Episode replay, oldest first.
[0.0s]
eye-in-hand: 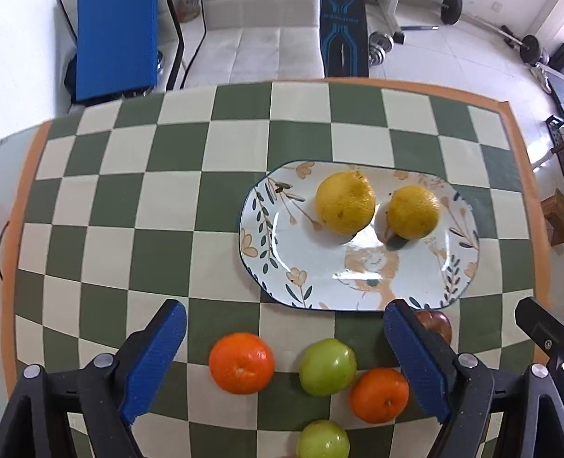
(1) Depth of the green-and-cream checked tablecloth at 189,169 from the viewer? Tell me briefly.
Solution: Looks like 339 millimeters.
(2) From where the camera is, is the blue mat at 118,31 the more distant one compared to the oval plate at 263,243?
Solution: yep
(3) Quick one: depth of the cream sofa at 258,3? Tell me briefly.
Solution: Roughly 724 millimeters.
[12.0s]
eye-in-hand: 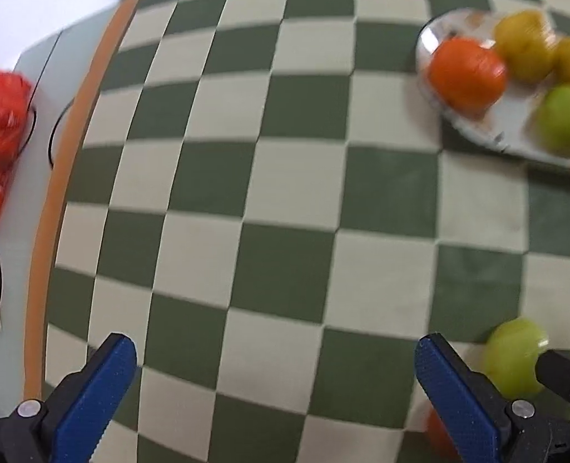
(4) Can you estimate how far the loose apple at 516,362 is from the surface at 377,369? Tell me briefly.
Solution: About 108 millimeters apart.
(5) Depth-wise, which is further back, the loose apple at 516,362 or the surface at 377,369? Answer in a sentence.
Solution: The surface at 377,369 is further away.
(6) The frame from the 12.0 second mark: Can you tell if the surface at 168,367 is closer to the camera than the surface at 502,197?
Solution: nope
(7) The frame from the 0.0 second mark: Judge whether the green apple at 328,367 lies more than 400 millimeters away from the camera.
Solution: nope
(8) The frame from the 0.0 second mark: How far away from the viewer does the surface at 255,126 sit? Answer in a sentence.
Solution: I'd estimate 353 millimeters.
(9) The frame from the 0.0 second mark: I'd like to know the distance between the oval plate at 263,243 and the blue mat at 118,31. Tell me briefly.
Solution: Around 843 millimeters, point to point.
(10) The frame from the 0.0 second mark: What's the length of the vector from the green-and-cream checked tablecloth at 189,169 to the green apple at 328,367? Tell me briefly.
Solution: Roughly 277 millimeters in a straight line.
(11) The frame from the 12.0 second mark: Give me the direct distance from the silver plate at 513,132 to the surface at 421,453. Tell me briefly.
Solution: Approximately 281 millimeters.
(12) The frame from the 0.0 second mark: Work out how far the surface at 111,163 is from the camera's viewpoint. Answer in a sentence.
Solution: Its depth is about 344 millimeters.
